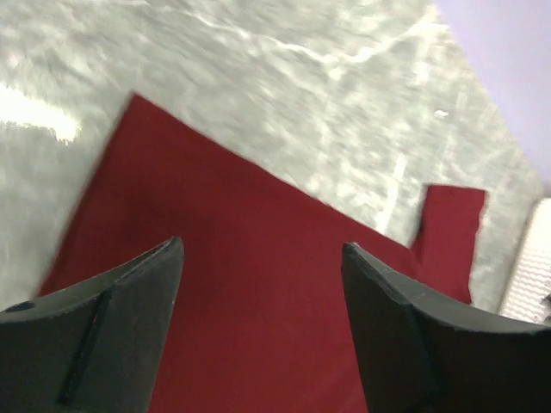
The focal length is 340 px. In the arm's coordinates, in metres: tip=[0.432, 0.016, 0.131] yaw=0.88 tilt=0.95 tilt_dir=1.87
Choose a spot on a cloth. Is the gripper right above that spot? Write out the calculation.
Cloth: at (216, 216)
Spot straight below the gripper: (170, 215)
Offset right in the picture ≈ 0.036 m
Offset up in the picture ≈ -0.004 m
Picture right, in the arm's axes = (cos(yaw), sin(yaw)) = (cos(0.88), sin(0.88)) = (0.637, 0.771)
Picture up, in the arm's axes = (-sin(yaw), cos(yaw)) = (-0.771, 0.637)
Move = offset right × picture right + offset up × picture up = 0.036 × (0.637, 0.771) + (-0.004) × (-0.771, 0.637) = (0.026, 0.025) m
Goal = tip + move = (0.432, 0.016) + (0.026, 0.025) = (0.458, 0.041) m
Distance to move = √(0.026² + 0.025²) = 0.036 m
Lined up (within 0.02 m)? 0.036 ≥ 0.02, so no
